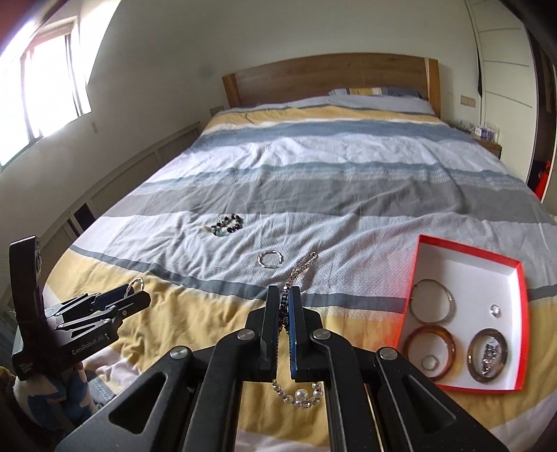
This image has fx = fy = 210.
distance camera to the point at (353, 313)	0.250 meters
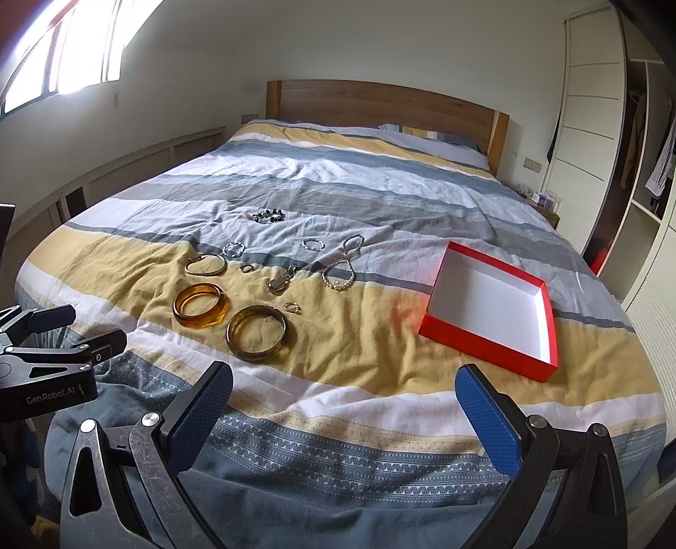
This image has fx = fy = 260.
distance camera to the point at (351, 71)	1.520 meters
